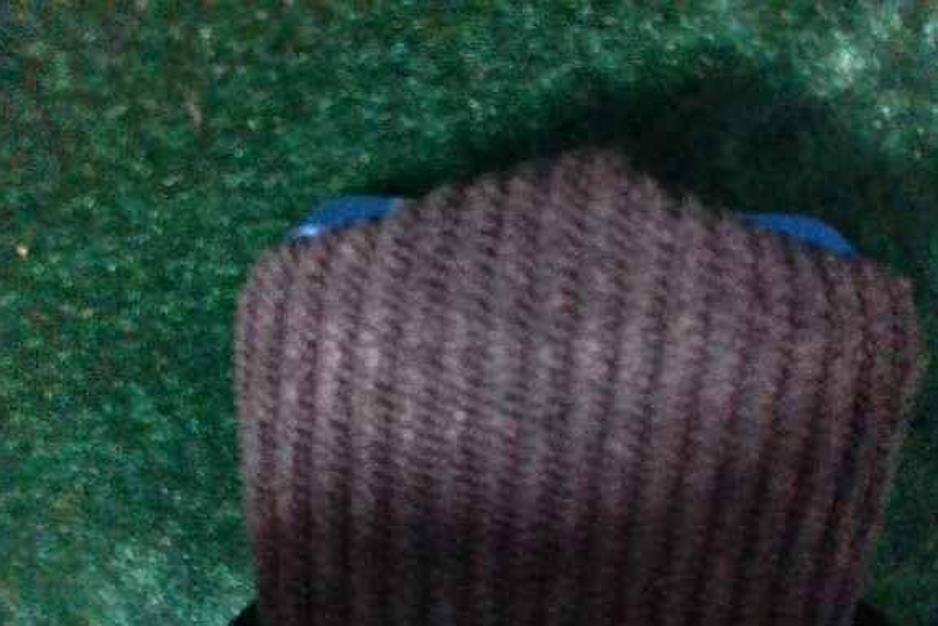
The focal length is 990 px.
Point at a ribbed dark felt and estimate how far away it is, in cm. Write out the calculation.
Pixel: (572, 423)
Edge pixels: (243, 469), (889, 469)
Size in pixels = 889 - 243 = 646 px
Real size ~ 5.4 cm
Depth = focal length * real size / size in pixels = 990 * 5.4 / 646 = 8.3 cm
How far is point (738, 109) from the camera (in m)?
0.093
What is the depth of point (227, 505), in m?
0.114
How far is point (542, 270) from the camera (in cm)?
7.7
